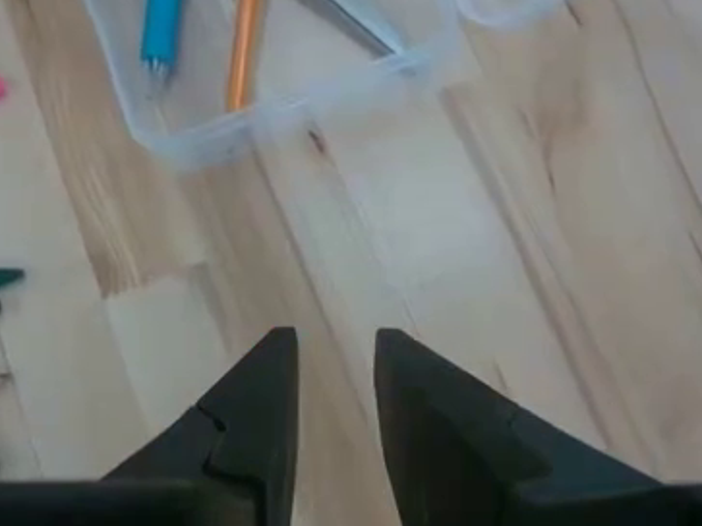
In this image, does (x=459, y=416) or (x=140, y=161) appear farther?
(x=140, y=161)

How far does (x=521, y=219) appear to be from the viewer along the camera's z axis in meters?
0.253

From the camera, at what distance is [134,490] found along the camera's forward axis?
0.035 metres

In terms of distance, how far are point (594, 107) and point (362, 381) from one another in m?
0.143

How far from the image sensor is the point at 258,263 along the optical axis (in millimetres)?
246

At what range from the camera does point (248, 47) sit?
25.5 cm

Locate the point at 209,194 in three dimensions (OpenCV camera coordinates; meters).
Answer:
(-0.057, -0.028, 0.249)

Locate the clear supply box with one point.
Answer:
(256, 26)

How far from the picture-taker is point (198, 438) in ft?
0.216

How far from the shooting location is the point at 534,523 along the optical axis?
0.057 metres

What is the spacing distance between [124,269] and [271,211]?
0.063m

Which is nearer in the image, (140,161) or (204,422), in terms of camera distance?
(204,422)

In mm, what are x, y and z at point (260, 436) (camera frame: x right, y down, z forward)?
(-10, 19, 68)

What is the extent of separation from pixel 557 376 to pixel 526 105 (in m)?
0.106

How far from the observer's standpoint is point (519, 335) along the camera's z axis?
24.6 cm

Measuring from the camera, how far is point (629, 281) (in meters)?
0.251

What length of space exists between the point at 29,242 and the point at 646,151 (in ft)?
0.815
